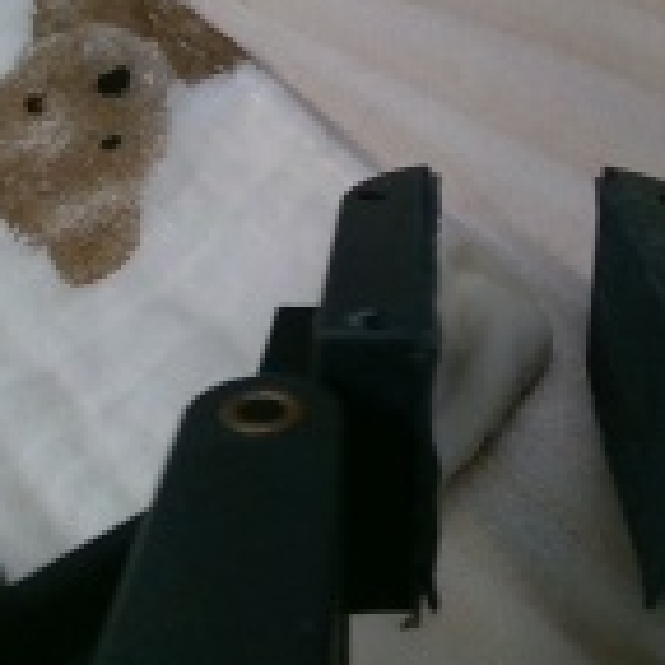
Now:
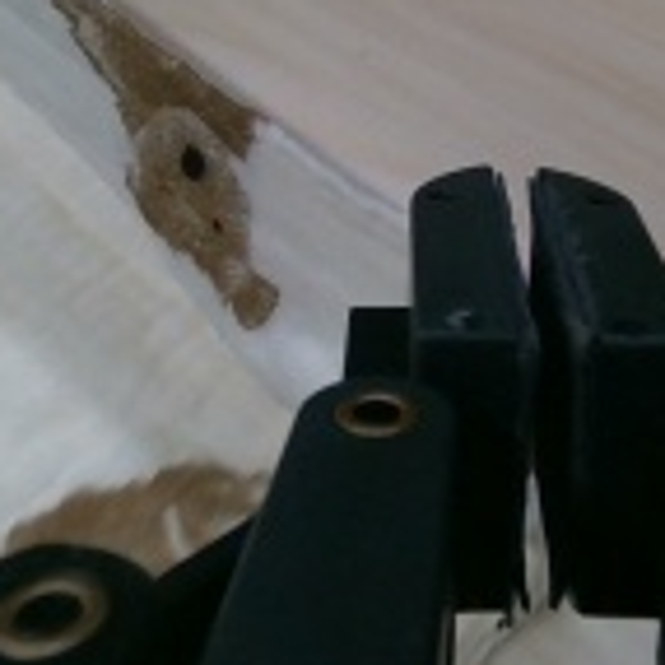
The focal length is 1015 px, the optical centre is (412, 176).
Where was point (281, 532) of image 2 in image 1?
on the gripper
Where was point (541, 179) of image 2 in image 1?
on the gripper
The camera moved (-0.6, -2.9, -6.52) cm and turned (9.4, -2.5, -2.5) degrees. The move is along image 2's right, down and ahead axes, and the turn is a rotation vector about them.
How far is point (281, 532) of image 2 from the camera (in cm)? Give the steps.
Match in image 1: it moves with the camera, so can't triangulate
Estimated depth: about 5.8 cm
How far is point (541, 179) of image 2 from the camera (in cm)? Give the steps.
Match in image 1: it moves with the camera, so can't triangulate
Estimated depth: about 10.4 cm
